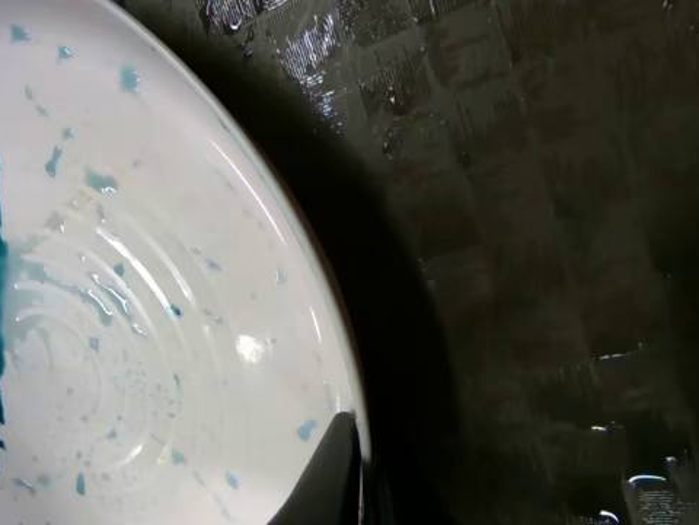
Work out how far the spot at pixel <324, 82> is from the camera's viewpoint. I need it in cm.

8.4

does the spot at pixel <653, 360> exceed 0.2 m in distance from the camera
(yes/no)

No.

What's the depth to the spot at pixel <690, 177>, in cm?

6.9

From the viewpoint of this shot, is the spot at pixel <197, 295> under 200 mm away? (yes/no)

Yes.

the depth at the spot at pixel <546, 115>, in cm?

7.3

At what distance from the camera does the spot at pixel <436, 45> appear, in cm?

7.6

